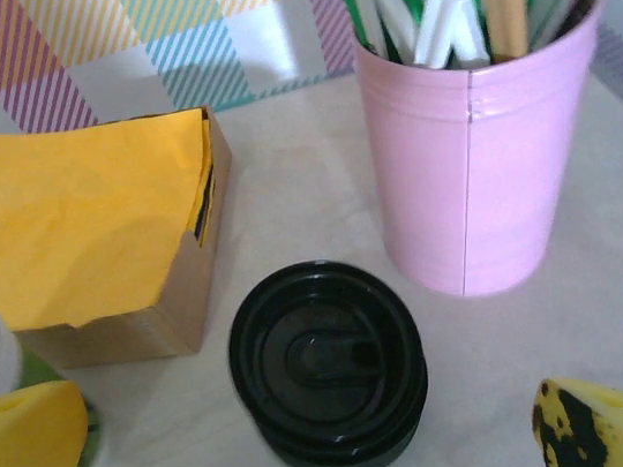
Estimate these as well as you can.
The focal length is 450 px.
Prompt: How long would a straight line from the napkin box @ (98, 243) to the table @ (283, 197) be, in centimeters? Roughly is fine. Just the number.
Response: 15

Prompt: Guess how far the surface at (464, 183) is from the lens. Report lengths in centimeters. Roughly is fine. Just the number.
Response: 21

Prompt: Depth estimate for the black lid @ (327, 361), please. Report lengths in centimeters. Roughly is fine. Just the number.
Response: 23

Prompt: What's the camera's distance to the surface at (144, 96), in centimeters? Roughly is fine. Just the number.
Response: 49

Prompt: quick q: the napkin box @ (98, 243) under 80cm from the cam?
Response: yes

